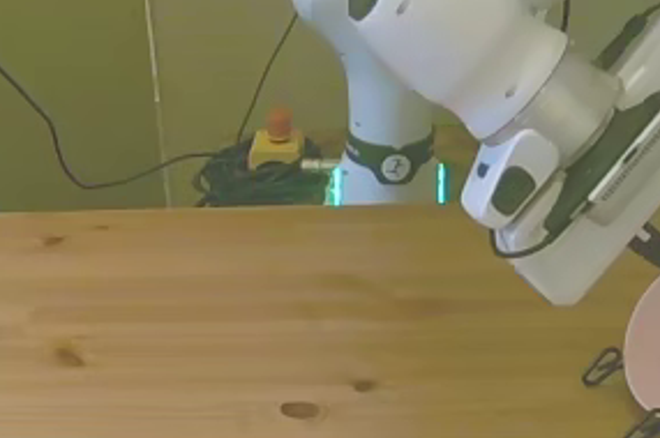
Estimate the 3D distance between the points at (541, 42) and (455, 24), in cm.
5.9
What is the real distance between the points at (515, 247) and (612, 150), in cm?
9.0
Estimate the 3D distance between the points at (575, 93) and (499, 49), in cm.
5.6
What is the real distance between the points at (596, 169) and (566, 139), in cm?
4.6
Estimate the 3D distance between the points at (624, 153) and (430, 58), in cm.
15.0
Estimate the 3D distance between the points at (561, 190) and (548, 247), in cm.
4.2
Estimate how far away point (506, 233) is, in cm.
61.2
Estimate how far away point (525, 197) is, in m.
0.596
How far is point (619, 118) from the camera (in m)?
0.593
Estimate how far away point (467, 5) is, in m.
0.559
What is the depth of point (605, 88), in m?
0.579
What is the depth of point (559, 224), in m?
0.618
